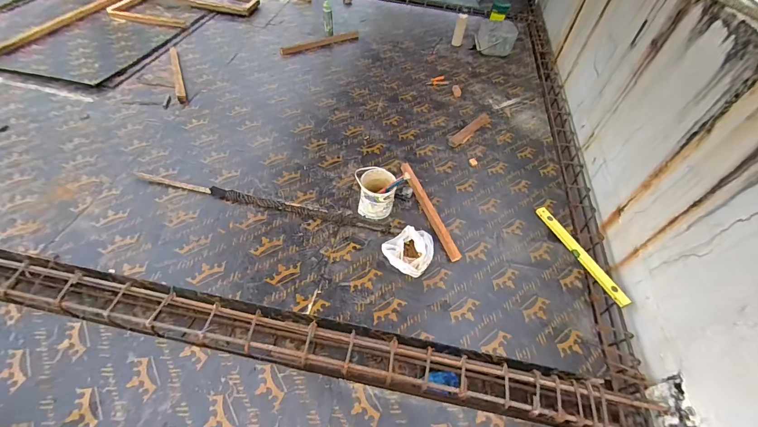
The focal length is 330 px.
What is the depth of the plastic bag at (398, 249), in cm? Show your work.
Edge pixels: (391, 265), (431, 235)
Physical size ≈ 23.7 cm
Size in pixels = √((431 - 391)² + (265 - 235)²) = 50 px
Distance = focal length · physical size / size in pixels = 330 · 23.7 / 50 = 156.4 cm
